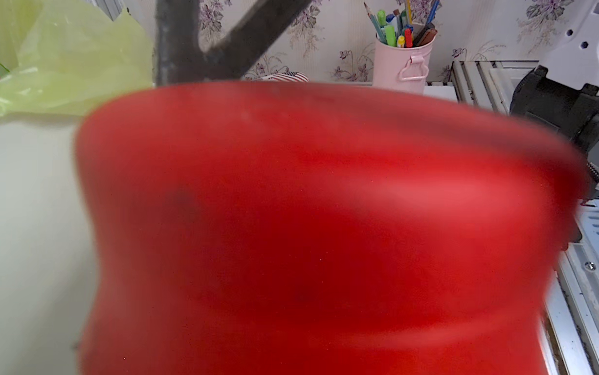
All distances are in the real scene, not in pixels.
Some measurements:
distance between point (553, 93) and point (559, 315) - 21.7 centimeters.
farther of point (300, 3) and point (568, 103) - Point (568, 103).
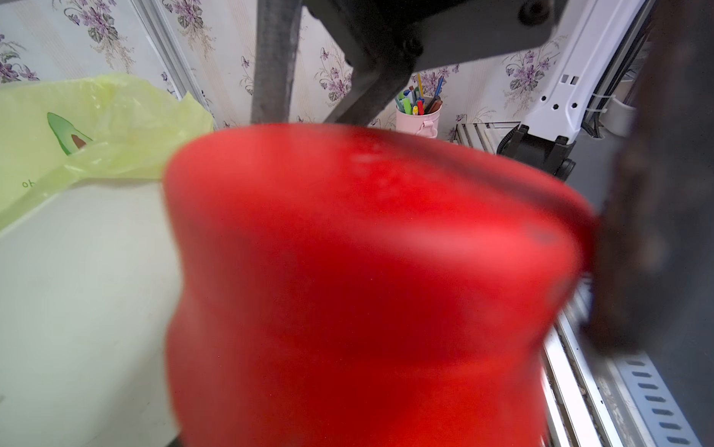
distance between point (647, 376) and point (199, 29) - 98.0 centimeters.
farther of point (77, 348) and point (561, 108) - Point (561, 108).
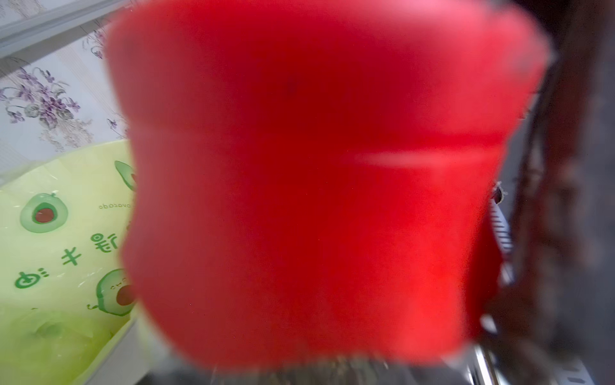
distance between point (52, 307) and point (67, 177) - 14.4 centimeters.
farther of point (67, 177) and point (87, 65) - Point (87, 65).
